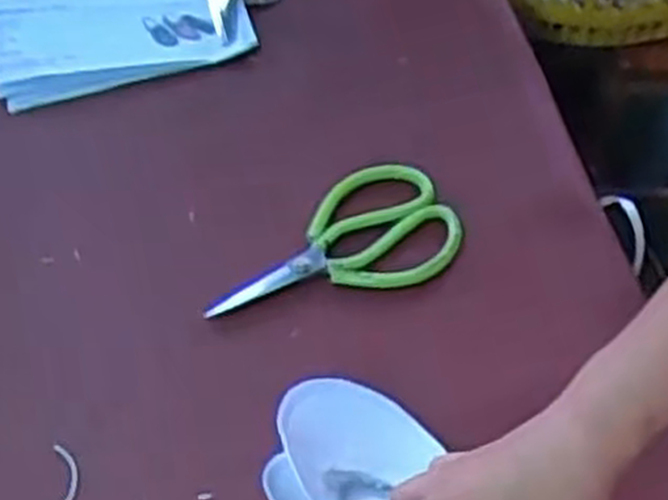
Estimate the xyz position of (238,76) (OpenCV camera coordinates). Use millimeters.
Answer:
(-81, -146, 860)

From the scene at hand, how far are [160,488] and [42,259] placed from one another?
20.8cm

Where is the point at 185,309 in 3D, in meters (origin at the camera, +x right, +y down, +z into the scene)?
(-0.105, 0.042, 0.719)

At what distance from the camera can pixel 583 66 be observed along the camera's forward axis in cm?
127.2

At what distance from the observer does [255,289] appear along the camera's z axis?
717 mm

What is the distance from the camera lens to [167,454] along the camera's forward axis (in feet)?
2.179

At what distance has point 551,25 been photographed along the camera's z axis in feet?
3.589

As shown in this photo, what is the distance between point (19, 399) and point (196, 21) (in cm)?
37.9

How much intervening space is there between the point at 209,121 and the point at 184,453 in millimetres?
292

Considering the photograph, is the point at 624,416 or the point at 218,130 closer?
the point at 624,416

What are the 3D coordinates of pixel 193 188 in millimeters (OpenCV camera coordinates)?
(-110, -48, 797)

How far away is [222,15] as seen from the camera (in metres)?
0.888

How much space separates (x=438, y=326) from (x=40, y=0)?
0.470m

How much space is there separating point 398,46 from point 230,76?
5.70 inches

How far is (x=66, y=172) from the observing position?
805 mm

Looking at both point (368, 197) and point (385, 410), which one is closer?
point (385, 410)

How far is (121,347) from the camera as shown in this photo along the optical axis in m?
0.705

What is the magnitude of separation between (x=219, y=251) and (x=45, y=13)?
30.5 cm

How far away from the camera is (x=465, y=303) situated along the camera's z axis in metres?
0.714

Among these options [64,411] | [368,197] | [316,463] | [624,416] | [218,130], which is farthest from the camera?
[218,130]

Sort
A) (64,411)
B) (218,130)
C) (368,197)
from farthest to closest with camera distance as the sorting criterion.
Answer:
(218,130)
(368,197)
(64,411)

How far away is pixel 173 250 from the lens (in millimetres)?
759
